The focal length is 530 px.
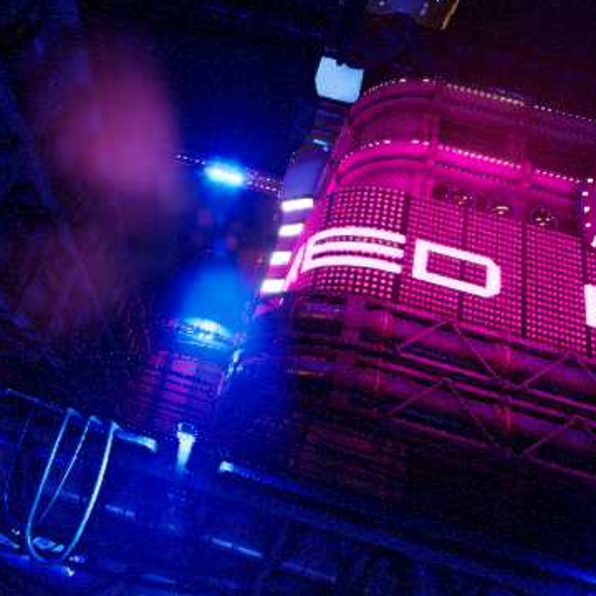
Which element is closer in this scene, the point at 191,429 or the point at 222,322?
the point at 191,429

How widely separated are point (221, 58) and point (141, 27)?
5.25 ft

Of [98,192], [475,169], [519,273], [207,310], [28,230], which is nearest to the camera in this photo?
[28,230]

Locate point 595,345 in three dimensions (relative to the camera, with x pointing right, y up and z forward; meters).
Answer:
(12.75, -1.82, 25.91)

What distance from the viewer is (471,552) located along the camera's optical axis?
34.6 ft

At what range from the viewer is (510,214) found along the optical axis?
97.3 ft

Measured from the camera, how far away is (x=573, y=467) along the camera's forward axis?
23.7 m

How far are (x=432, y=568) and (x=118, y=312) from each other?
1318cm

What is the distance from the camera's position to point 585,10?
5807 cm

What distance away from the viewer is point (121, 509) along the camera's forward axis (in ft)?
35.1

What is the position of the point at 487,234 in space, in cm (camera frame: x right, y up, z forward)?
(891, 325, 2696)

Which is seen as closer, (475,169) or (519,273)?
(519,273)

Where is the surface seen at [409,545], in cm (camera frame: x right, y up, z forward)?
(188, -433, 1053)

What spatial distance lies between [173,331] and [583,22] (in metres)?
58.9

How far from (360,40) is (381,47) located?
7.15 ft

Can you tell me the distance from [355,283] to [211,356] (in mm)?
9233

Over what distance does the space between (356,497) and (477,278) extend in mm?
17535

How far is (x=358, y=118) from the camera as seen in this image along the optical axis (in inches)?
1309

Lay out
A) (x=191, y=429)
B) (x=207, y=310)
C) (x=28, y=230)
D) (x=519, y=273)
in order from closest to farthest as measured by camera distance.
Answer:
(x=191, y=429), (x=28, y=230), (x=207, y=310), (x=519, y=273)

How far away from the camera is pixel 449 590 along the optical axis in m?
11.0

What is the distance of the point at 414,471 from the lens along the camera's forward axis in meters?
24.4

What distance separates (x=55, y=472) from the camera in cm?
1054

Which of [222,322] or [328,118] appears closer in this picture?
[222,322]
